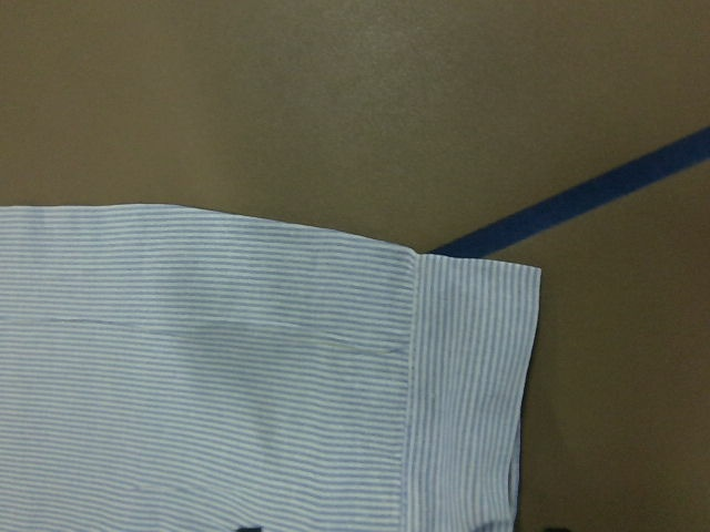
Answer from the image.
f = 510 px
Less than 27 centimeters between the lens and point (x=430, y=68)?
Answer:
Yes.
Please give distance of point (x=17, y=85) from point (x=430, y=503).
Answer:
Roughly 25.7 centimeters.
Depth check: is point (x=551, y=437) in front of point (x=6, y=511) from the camera's point of view?
Answer:
Yes.
How much distance separates the camera from point (x=17, y=85)?
Answer:
Roughly 23.9 centimeters.
camera distance: point (x=430, y=503) less than point (x=109, y=377)?
Answer:
Yes.
depth from camera for point (x=415, y=142)
Answer:
Roughly 19.5 centimeters.
Tell me how far it is between point (x=551, y=437) and point (x=6, y=511).
Answer:
Roughly 23.7 centimeters.
How far is point (x=109, y=377) away from point (x=415, y=142)?
Answer:
Roughly 16.2 centimeters.
